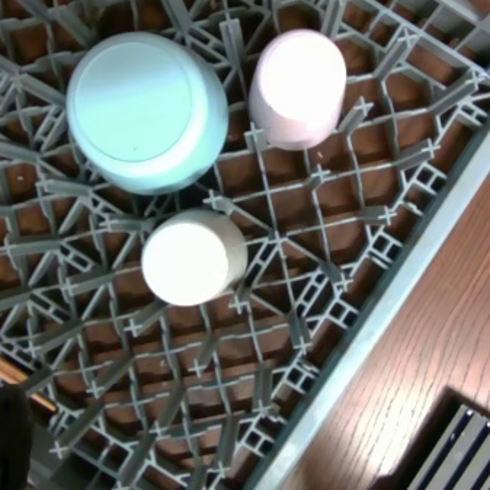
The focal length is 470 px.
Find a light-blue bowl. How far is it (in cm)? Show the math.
Location: (146, 95)
Edge pixels: (89, 53), (206, 170)
Apparent size = √((206 − 89)² + (170 − 53)²) = 165 px
True size ≈ 11.3 cm
Depth = focal length × true size / apparent size = 470 × 11.3 / 165 = 32.2 cm
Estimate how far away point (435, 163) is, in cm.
39.9
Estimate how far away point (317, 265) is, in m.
0.41
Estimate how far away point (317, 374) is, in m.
0.41
